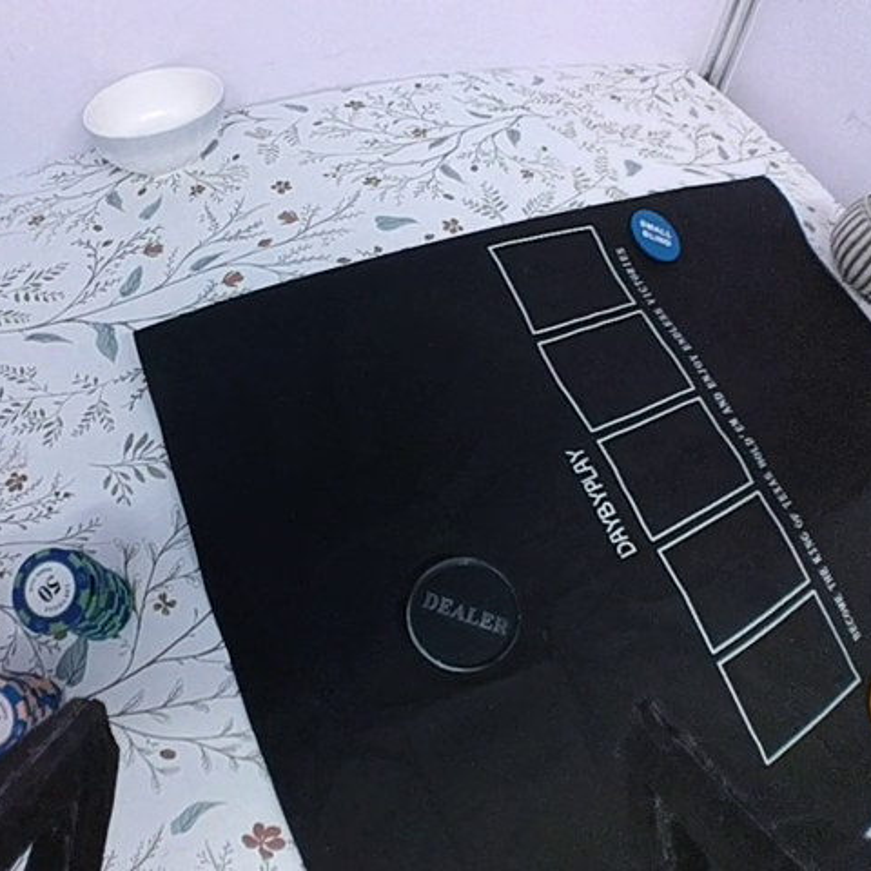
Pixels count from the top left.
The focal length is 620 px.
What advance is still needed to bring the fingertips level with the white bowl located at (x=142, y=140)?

39.9 cm

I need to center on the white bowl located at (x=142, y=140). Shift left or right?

Left

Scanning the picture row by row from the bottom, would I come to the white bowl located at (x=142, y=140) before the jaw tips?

No

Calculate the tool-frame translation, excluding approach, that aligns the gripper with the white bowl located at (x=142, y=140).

Left: 16.9 cm and up: 10.5 cm

